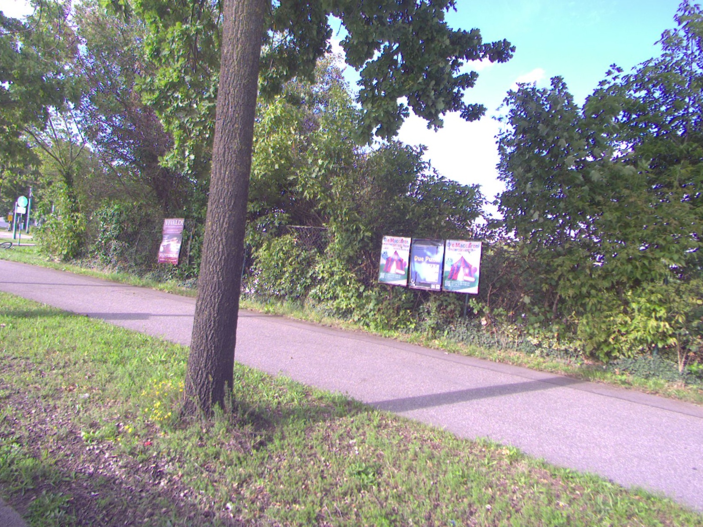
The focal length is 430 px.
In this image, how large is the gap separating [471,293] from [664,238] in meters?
2.75

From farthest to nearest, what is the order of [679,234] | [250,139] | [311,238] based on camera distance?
1. [311,238]
2. [679,234]
3. [250,139]

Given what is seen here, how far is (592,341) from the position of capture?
642 cm

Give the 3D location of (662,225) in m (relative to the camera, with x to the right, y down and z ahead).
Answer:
(4.39, -0.52, 6.24)

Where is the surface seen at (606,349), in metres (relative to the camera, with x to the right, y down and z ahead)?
(3.65, 1.19, 6.26)

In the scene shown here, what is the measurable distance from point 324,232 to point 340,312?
172 centimetres

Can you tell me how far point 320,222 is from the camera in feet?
34.7

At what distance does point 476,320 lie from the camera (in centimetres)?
809

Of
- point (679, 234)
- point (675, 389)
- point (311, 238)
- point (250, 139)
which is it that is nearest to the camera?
point (250, 139)

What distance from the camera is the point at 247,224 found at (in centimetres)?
337

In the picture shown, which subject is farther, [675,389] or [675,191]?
[675,191]

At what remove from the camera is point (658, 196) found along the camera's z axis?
7.69 metres

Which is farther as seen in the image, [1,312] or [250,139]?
[1,312]

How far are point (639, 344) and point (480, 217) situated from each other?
3276 millimetres

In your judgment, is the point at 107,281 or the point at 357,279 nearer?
the point at 357,279

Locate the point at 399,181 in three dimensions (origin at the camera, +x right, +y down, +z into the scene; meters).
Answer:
(0.90, -1.49, 8.23)

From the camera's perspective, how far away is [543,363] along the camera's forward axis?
6520 millimetres

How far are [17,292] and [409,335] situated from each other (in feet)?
25.5

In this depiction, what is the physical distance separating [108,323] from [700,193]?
9.34 m

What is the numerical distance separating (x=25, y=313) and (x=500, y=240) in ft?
25.6

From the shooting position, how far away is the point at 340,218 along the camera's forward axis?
9364 millimetres

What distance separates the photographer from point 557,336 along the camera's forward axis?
6.68 m

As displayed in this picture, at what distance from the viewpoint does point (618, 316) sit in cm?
631
